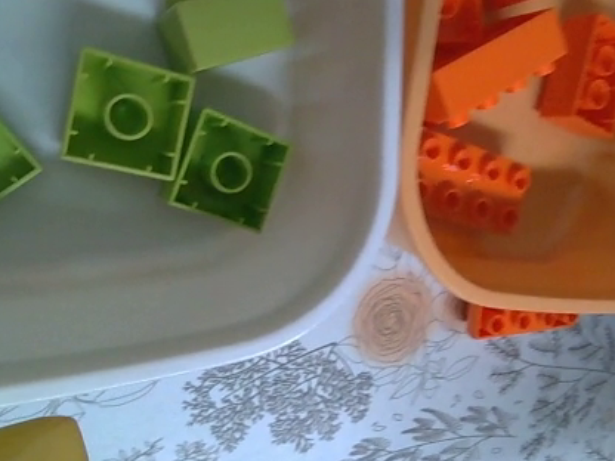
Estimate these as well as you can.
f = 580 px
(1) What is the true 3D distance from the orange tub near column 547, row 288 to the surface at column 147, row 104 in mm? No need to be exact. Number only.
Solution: 154
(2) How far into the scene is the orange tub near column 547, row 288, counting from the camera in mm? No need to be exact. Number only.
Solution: 209
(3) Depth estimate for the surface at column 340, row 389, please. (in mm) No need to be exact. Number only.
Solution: 246
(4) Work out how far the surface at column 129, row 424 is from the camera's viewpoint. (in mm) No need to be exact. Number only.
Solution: 211
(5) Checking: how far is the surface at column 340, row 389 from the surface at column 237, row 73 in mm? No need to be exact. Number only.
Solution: 135
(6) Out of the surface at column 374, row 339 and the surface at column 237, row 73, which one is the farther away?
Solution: surface at column 374, row 339
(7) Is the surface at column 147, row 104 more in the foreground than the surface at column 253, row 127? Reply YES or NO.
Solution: YES.
